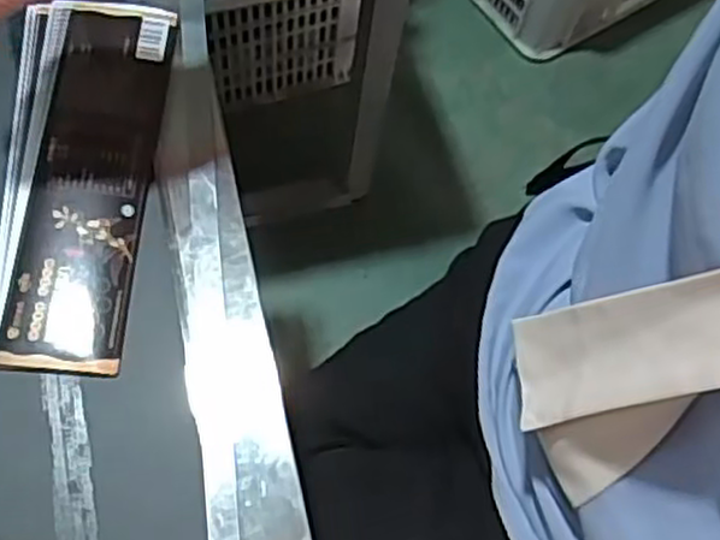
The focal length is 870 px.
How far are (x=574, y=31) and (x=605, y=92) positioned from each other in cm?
10.9

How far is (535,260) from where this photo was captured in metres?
0.554

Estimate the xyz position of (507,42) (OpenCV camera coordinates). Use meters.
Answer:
(0.234, -0.363, 1.405)

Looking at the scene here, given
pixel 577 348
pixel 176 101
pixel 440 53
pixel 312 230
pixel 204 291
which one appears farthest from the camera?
pixel 440 53

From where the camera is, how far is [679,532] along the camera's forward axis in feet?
1.269

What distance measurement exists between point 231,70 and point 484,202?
0.418 metres

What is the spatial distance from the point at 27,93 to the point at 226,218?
14.3cm

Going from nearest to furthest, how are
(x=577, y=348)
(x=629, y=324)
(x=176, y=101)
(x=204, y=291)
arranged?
(x=629, y=324) → (x=577, y=348) → (x=204, y=291) → (x=176, y=101)

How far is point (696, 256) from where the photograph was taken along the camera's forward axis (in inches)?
13.28

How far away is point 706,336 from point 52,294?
31.5 centimetres

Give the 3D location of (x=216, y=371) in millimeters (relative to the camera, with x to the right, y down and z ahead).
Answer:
(-75, 53, 450)

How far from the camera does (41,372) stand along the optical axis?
43.8cm

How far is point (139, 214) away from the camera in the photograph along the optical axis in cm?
47.9

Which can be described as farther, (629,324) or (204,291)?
(204,291)

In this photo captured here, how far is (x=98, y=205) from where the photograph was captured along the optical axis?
1.558 feet

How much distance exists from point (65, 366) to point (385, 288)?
79.4cm

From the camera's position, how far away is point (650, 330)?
1.209 feet

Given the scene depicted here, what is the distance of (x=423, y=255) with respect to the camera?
123.8 centimetres

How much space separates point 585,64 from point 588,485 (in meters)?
1.057

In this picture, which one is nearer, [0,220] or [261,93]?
[0,220]

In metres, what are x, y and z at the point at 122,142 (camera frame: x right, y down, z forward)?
(-0.137, -0.074, 0.495)

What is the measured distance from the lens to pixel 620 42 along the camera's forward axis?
4.606 feet
